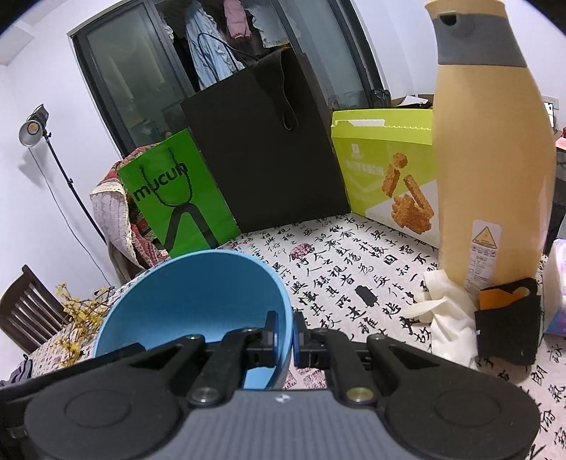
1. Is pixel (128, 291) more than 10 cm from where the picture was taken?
Yes.
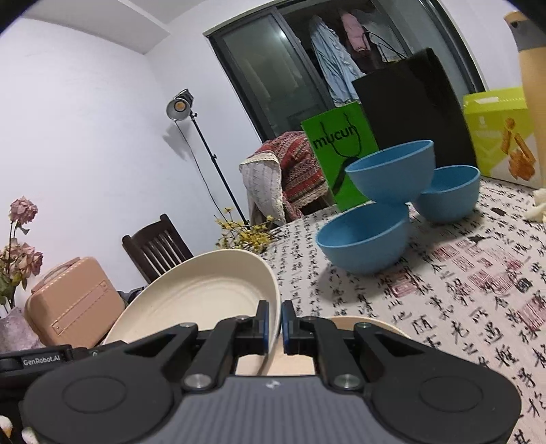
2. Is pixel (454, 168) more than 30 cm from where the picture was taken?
Yes.
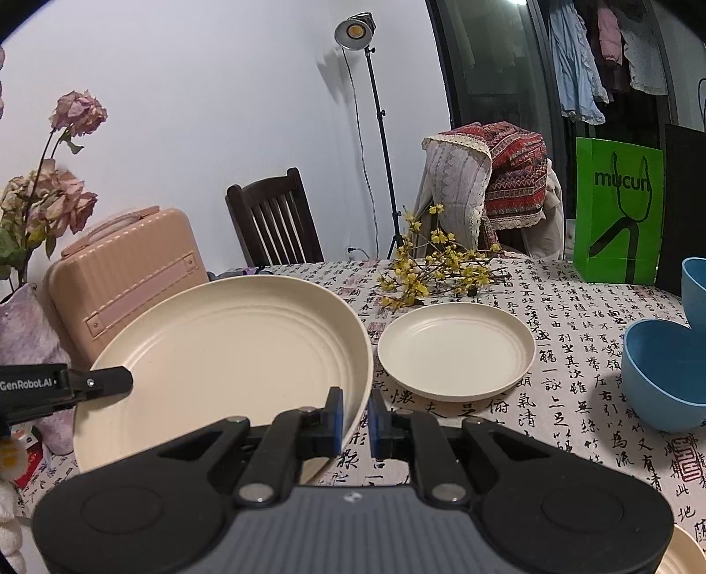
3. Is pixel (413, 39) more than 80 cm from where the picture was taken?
Yes.
